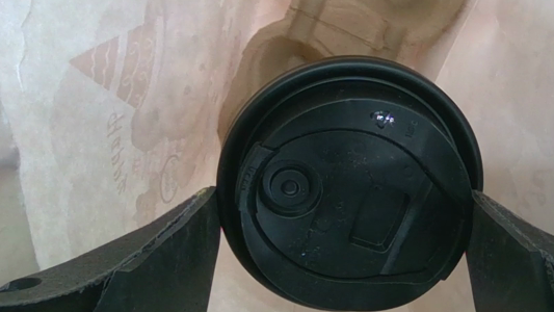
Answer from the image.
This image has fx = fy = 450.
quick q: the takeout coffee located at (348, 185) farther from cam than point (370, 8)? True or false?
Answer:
False
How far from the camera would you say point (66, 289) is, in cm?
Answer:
7.5
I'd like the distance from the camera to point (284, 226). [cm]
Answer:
13.2
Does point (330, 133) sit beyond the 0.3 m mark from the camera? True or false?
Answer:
False
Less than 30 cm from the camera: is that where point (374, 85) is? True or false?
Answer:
True
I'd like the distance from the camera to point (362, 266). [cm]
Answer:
13.2
